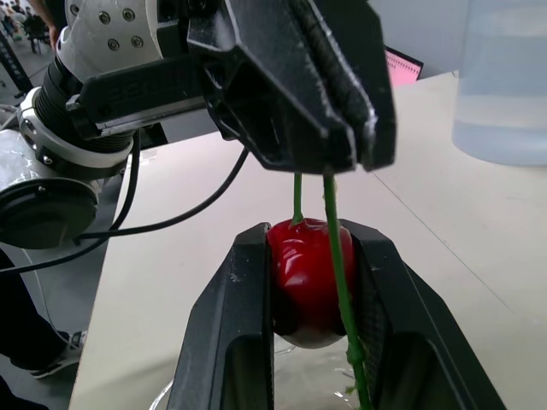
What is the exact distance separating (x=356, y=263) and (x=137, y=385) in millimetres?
296

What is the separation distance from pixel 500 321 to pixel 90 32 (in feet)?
1.154

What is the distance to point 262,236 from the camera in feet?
0.261

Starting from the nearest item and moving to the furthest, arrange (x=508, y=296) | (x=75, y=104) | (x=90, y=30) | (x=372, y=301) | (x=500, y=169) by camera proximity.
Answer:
(x=372, y=301) < (x=75, y=104) < (x=90, y=30) < (x=508, y=296) < (x=500, y=169)

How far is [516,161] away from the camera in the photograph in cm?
44.6

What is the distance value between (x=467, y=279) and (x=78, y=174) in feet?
1.112

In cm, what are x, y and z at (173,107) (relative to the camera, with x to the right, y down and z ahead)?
(-3.2, -3.2, 10.6)

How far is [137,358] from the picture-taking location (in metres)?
0.313

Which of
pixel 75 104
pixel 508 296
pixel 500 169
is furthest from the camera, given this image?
pixel 500 169

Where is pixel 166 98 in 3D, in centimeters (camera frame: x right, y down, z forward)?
(-3.4, -3.4, 10.4)

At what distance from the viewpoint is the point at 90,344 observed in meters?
0.337

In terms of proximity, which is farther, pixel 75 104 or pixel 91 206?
pixel 91 206

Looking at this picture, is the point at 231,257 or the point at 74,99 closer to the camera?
the point at 231,257

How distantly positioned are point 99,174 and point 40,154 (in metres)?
0.035

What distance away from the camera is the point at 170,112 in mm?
107

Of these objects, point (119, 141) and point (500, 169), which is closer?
point (119, 141)

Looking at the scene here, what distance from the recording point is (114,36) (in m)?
0.161

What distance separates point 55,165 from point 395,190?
1.242 feet

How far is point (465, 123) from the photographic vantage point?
0.488 m

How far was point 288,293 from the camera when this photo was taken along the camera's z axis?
0.072 metres

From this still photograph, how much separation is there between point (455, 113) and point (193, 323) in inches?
22.11

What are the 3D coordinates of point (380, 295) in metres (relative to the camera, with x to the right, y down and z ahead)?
(0.020, 0.016, 0.061)

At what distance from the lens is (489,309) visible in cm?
28.8
